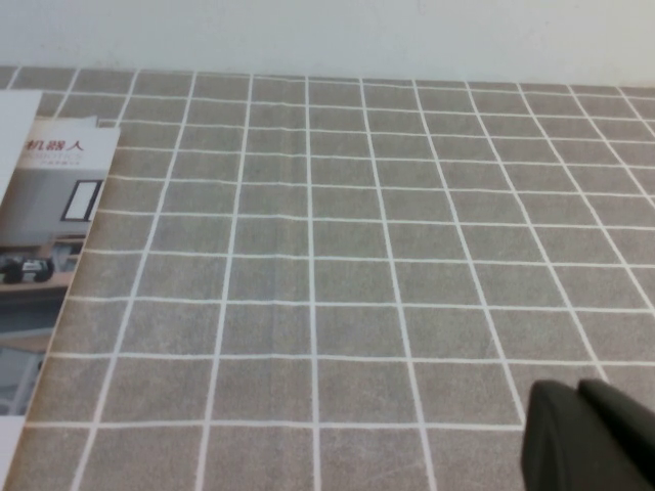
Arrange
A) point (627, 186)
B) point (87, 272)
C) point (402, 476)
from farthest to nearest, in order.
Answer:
point (627, 186) > point (87, 272) > point (402, 476)

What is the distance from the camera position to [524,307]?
358mm

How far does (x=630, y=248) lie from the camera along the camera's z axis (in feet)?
1.342

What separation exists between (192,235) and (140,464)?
6.17 inches

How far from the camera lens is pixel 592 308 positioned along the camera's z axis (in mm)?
363

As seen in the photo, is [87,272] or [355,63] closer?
[87,272]

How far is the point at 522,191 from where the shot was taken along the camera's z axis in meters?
0.449

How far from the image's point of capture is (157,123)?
1.592 feet

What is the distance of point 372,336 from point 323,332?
0.085ft

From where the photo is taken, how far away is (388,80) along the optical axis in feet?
1.884

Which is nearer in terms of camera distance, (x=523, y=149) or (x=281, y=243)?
(x=281, y=243)

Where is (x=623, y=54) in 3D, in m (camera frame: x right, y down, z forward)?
(0.276, -0.189, 0.579)

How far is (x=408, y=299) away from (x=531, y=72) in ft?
1.100

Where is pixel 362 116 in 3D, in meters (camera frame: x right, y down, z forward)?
(0.031, -0.120, 0.521)

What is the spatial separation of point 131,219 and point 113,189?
36 mm

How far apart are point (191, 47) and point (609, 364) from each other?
1.369 feet

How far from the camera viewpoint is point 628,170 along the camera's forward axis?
48.3 cm

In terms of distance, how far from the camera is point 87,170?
1.340ft

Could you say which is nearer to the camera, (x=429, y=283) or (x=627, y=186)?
(x=429, y=283)

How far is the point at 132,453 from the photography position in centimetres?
26.8

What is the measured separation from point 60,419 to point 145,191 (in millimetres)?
179

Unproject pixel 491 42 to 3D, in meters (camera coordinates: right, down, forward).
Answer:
(0.149, -0.194, 0.560)

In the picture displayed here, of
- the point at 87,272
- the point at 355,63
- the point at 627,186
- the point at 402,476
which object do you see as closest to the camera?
the point at 402,476
